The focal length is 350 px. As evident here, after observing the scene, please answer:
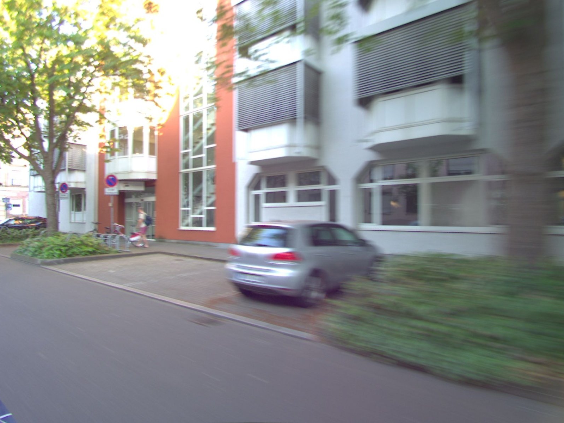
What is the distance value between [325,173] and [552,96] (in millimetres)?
10529

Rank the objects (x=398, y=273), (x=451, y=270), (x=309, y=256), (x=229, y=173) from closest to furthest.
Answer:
(x=451, y=270), (x=309, y=256), (x=398, y=273), (x=229, y=173)

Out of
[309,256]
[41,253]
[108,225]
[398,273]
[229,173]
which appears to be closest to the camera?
[309,256]

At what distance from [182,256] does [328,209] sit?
5.62 metres

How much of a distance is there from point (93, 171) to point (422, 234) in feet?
68.5

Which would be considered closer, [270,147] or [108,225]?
[270,147]

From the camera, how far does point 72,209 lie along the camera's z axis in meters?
25.2

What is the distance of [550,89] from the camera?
4.00 meters

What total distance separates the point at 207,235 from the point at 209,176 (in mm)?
3912

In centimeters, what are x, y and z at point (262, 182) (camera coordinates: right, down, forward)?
(-87, -122, 1504)

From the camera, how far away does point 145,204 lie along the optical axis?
22.8 metres

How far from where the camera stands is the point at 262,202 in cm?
1417

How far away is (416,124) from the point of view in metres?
9.25

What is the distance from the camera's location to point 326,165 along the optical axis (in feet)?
39.6

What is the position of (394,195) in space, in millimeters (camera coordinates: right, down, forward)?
(4628, -628, 14915)

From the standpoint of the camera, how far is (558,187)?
3.94 metres

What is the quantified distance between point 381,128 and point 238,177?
21.8 feet

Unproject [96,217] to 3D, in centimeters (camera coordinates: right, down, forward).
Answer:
(-1244, 40, 2272)

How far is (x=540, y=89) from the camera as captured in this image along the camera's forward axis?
13.2 feet

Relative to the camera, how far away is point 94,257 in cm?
1206

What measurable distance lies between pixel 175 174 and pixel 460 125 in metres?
13.1

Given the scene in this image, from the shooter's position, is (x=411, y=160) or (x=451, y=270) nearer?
(x=451, y=270)

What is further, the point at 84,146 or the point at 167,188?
the point at 84,146
